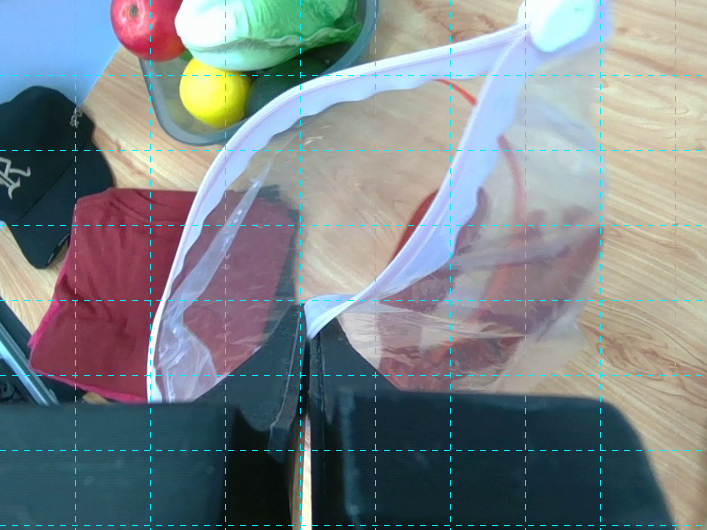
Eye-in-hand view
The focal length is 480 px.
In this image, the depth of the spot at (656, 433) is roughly thirty-six centimetres.
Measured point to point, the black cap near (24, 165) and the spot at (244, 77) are thirty centimetres apart.
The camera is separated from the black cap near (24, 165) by fifty-four centimetres.
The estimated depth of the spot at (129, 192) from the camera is fifty-two centimetres.
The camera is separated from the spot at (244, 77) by forty-eight centimetres.
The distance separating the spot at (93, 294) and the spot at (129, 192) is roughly twelve centimetres.
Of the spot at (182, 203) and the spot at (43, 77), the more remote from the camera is the spot at (43, 77).
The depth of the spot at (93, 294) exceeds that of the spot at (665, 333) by twelve centimetres.
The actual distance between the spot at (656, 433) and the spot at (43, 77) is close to seventy-nine centimetres.
